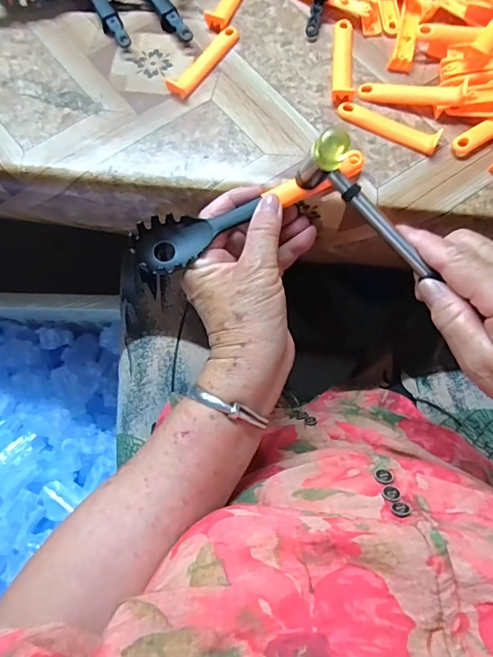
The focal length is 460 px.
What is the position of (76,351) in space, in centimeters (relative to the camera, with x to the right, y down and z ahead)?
(-25.1, 3.3, 67.3)

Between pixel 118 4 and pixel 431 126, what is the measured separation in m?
0.27

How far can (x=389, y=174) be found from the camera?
32.7 centimetres

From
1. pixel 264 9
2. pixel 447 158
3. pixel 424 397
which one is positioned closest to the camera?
pixel 447 158

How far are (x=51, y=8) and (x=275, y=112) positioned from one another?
7.97 inches

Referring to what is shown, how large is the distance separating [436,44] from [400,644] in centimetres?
38.8

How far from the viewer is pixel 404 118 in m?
0.34

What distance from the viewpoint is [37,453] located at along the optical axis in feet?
1.90

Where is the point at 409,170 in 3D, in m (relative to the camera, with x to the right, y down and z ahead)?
(0.117, -0.113, 0.328)

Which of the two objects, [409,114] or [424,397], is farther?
[424,397]

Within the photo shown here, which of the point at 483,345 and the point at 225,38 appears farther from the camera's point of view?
the point at 225,38

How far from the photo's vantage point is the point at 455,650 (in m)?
0.19

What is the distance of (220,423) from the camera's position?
27.3cm

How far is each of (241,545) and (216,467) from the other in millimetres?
60

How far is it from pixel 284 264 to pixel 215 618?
231mm

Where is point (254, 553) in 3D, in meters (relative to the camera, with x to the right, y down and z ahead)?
(0.004, 0.107, 0.216)

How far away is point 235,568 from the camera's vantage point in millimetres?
214

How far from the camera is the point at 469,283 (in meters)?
0.25

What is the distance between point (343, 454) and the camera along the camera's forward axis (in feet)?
1.00

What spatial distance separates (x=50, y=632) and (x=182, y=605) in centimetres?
6.7

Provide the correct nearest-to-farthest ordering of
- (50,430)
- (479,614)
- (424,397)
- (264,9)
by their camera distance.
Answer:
1. (479,614)
2. (264,9)
3. (424,397)
4. (50,430)

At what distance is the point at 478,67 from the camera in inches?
13.06

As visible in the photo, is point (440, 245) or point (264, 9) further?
point (264, 9)
